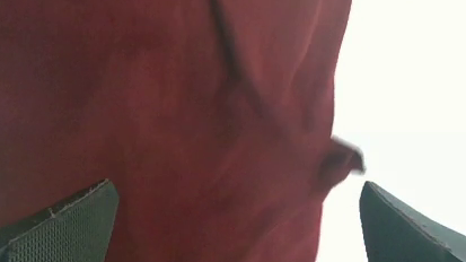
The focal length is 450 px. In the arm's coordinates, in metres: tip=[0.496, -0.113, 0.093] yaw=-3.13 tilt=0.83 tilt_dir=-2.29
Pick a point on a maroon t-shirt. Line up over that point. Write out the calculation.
Maroon t-shirt: pixel (131, 24)
Spot straight below the gripper: (151, 139)
Error right in the picture ≈ -0.007 m
Error up in the picture ≈ 0.052 m
Picture right, in the arm's axes = (cos(yaw), sin(yaw)) = (cos(-3.13), sin(-3.13)) = (-1.000, -0.012)
Picture up, in the arm's axes = (-sin(yaw), cos(yaw)) = (0.012, -1.000)
Move = error right × picture right + error up × picture up = -0.007 × (-1.000, -0.012) + 0.052 × (0.012, -1.000) = (0.008, -0.052) m
Goal = tip + move = (0.496, -0.113) + (0.008, -0.052) = (0.504, -0.165) m
Distance to move = √(0.008² + (-0.052)²) = 0.053 m
Lined up already (within 0.02 m)? 0.053 ≥ 0.02, so no
